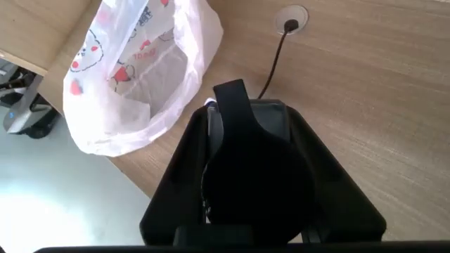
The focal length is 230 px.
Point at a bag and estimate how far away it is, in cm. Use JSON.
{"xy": [143, 59], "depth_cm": 50.1}
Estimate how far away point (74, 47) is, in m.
0.631
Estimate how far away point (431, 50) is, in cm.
30.9
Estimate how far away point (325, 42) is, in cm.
36.7
